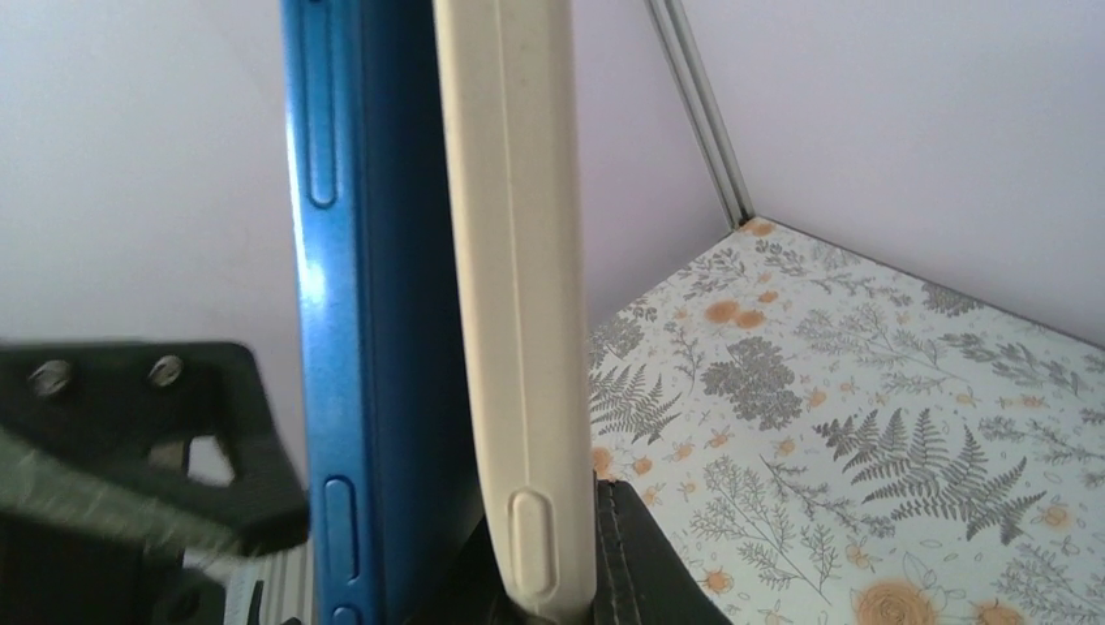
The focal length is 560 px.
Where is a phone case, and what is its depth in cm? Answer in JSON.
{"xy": [504, 38], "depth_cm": 4.6}
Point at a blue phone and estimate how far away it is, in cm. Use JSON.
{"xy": [381, 543], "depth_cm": 6.1}
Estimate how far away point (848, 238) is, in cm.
65.0
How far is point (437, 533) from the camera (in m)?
0.070
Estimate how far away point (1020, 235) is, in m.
0.441
